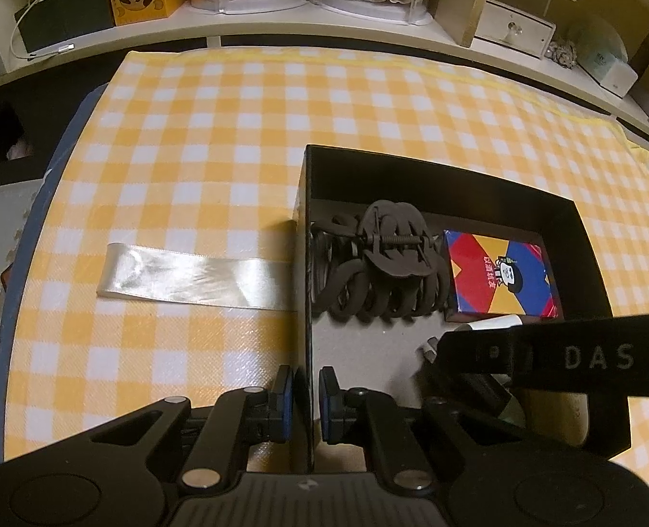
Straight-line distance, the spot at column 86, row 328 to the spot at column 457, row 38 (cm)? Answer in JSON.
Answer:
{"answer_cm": 54.0}
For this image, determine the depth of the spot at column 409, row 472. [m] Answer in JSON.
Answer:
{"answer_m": 0.060}
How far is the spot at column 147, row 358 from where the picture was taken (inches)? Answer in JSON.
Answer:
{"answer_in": 6.8}
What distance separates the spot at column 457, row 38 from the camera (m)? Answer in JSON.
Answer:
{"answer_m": 0.411}
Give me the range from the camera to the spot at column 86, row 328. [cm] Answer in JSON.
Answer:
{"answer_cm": 16.9}
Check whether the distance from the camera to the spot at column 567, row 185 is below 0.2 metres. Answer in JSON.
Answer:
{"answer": false}
